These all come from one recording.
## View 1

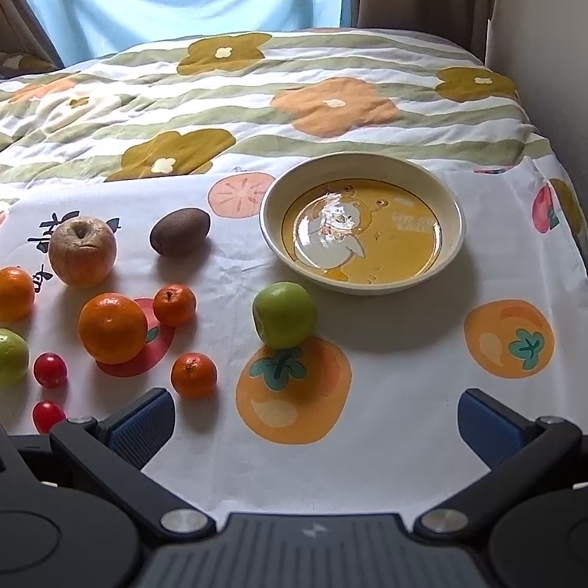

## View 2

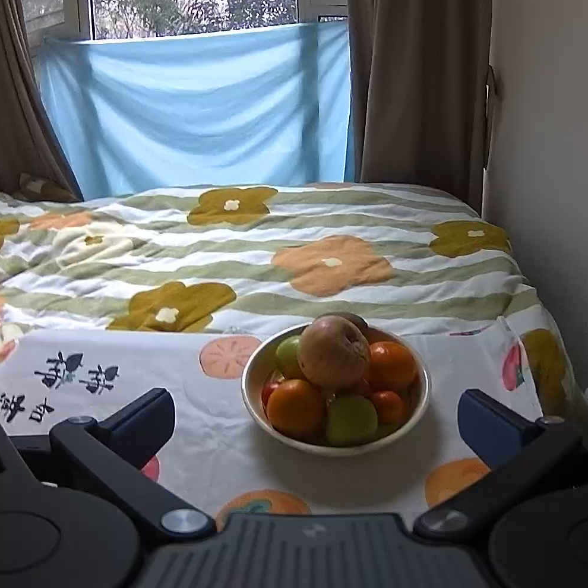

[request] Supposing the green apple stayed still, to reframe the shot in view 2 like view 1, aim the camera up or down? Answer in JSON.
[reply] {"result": "down"}
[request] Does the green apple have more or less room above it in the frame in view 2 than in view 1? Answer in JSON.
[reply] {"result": "more"}
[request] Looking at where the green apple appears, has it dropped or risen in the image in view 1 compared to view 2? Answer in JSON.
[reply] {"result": "risen"}
